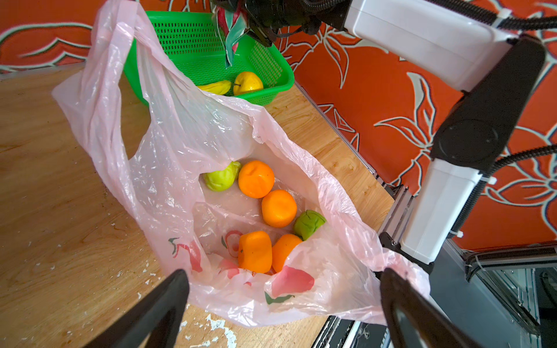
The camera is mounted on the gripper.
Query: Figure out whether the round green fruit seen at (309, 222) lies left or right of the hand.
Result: right
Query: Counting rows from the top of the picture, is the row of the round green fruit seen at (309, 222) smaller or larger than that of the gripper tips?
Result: smaller
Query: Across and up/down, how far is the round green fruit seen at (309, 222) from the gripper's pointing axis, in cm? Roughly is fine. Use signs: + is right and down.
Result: (6, 19)
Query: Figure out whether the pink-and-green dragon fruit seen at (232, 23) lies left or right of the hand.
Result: left
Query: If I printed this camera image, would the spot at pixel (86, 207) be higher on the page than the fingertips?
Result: yes
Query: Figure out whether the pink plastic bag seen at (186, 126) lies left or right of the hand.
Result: left
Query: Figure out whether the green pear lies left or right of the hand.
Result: left
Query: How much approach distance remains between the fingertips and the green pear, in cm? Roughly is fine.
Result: 27
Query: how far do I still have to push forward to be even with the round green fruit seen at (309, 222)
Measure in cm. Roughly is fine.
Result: 25
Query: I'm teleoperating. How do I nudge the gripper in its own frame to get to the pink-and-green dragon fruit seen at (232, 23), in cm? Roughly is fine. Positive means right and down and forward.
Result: (-9, -15, 40)
